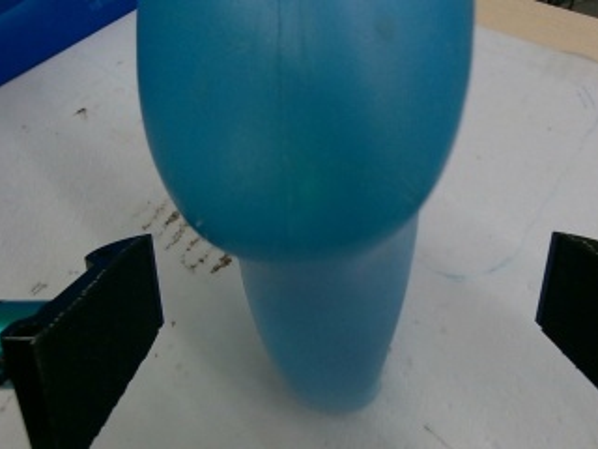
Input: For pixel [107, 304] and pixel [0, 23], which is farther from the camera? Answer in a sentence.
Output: Pixel [0, 23] is more distant.
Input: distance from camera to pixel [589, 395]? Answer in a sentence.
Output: It's roughly 16.4cm from the lens.
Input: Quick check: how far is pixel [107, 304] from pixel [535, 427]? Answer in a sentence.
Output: It's about 16.8cm.
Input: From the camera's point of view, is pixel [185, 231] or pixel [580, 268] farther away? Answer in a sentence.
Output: That's pixel [185, 231].
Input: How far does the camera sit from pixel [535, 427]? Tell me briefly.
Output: Estimated at 16.0cm.
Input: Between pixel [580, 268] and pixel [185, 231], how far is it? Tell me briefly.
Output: About 19.2cm apart.
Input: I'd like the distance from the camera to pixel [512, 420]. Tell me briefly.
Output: 16.2cm.
